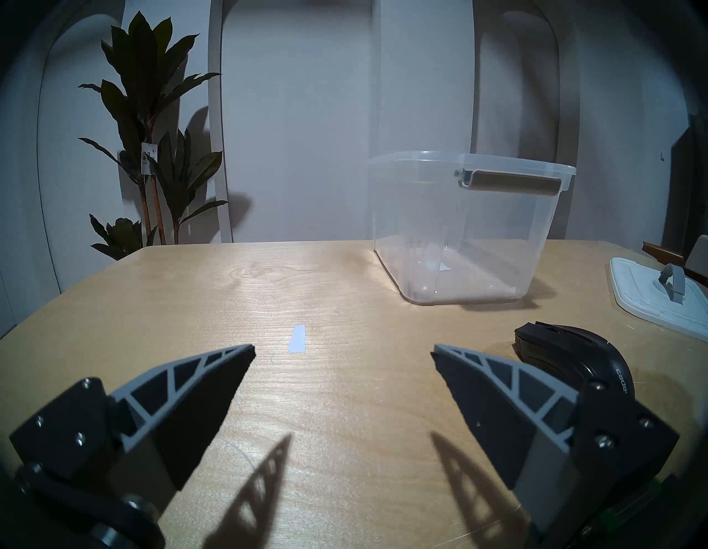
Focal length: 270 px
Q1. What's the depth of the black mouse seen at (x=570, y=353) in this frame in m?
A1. roughly 0.167 m

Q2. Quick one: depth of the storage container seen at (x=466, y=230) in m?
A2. roughly 0.274 m

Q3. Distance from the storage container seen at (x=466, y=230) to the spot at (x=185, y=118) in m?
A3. roughly 1.380 m

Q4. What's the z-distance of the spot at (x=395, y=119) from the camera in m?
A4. roughly 1.262 m

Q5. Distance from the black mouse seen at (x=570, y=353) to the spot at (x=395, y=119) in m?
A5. roughly 1.361 m

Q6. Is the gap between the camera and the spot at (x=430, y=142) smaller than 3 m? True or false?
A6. true

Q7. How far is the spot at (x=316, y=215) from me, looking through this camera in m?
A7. roughly 1.535 m

